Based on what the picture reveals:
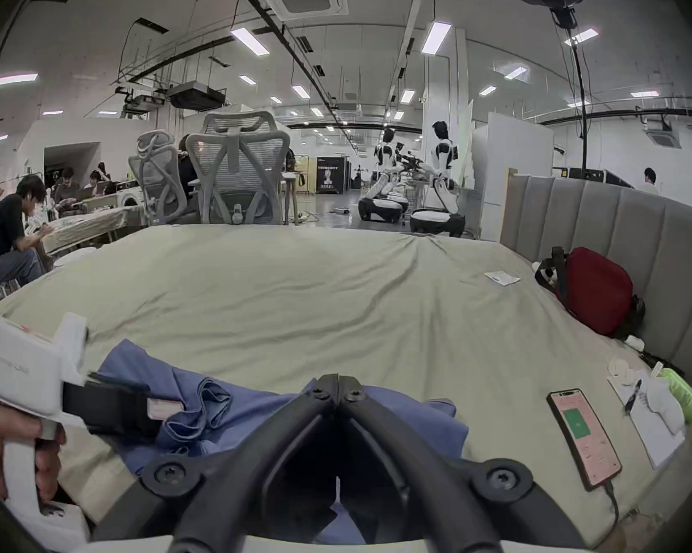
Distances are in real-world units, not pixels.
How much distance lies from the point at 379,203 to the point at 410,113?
4.697 metres

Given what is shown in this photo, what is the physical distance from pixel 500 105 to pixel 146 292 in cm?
793.1

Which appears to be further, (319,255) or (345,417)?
(319,255)

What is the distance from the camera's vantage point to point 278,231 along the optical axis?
987 mm

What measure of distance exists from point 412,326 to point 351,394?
334mm

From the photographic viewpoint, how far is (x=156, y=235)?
0.921 m

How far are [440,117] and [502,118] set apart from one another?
123.92 inches

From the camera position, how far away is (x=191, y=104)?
15.204 feet

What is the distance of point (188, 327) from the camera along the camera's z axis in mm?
348

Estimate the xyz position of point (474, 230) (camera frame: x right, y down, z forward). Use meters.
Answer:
(1.810, -0.639, 3.032)

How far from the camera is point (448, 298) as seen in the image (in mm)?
496

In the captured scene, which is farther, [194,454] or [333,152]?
[333,152]

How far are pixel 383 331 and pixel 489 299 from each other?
11.59 inches

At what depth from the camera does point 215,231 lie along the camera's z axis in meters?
0.991

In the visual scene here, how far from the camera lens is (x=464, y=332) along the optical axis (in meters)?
0.386

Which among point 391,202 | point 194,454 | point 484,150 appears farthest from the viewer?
point 391,202

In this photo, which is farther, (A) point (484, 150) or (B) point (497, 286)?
(A) point (484, 150)

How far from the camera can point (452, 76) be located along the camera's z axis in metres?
4.041

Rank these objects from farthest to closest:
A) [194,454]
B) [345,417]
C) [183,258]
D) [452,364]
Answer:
[183,258] > [452,364] > [194,454] > [345,417]

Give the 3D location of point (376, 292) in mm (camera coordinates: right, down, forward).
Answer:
(66, 35, 509)

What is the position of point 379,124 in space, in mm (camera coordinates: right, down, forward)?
(1098, -4855, 6597)

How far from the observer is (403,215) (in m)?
3.898

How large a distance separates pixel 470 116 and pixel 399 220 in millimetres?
2055
